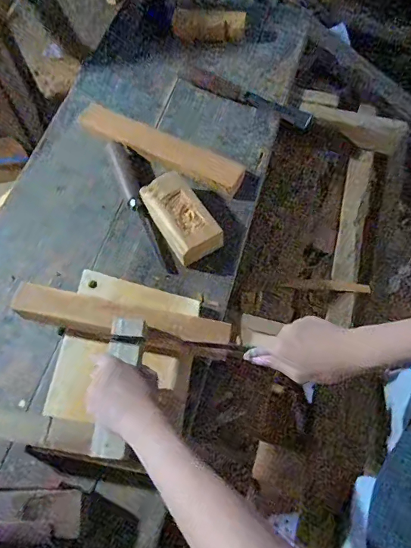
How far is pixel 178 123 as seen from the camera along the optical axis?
77.0cm

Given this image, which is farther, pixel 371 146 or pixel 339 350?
pixel 371 146

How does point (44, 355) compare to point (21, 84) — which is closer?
point (44, 355)

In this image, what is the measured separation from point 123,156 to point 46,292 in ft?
0.924

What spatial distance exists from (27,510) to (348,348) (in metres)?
0.406

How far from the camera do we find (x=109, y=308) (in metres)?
0.546

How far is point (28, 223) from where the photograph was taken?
70.0 cm

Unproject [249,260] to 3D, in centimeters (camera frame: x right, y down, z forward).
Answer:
(7.6, -2.4, 71.5)

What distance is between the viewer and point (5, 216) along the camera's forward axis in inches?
28.19

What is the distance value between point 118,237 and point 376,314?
448 mm

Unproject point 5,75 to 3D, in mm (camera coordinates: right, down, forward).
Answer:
(-678, -670, 1395)

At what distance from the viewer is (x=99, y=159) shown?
71.4cm

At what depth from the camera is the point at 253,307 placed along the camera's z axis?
0.683 meters

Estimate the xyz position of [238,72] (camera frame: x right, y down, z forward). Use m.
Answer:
(0.065, -0.397, 0.813)

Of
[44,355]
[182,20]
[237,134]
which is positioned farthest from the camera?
[182,20]

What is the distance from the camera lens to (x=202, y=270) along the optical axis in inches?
25.11

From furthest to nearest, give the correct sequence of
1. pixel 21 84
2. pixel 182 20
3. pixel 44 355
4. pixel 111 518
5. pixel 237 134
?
pixel 21 84, pixel 182 20, pixel 237 134, pixel 44 355, pixel 111 518

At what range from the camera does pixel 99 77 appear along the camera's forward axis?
0.827m

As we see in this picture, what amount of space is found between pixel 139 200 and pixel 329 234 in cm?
35.0

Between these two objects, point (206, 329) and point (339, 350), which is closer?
point (339, 350)

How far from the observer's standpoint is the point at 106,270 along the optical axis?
2.086ft

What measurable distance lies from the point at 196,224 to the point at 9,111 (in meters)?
1.221

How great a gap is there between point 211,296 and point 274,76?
481mm
